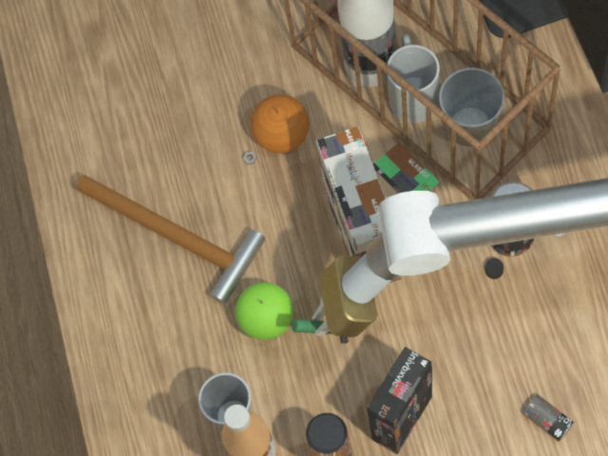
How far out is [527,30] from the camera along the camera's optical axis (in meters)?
2.405

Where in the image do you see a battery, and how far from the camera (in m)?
(548, 417), 2.173 m

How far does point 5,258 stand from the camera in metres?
3.220

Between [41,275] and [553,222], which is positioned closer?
[553,222]

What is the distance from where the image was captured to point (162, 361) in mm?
2275

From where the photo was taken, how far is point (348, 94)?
2387 millimetres

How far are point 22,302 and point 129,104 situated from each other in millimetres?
883

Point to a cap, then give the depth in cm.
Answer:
(494, 268), 226.8 cm

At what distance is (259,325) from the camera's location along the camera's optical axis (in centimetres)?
221.7

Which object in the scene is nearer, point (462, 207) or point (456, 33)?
point (462, 207)

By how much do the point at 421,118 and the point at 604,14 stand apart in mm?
368

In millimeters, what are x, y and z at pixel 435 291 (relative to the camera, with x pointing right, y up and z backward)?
(182, -88, -2280)

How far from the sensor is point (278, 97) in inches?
91.54

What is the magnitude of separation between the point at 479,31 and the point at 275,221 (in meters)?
0.391

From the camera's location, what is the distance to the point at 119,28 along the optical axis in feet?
8.082

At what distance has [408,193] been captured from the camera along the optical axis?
193.6 cm

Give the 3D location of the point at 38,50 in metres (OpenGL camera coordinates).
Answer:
(-0.397, 0.265, -2.460)

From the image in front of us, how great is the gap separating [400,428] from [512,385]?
0.658 ft

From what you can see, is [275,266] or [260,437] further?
[275,266]
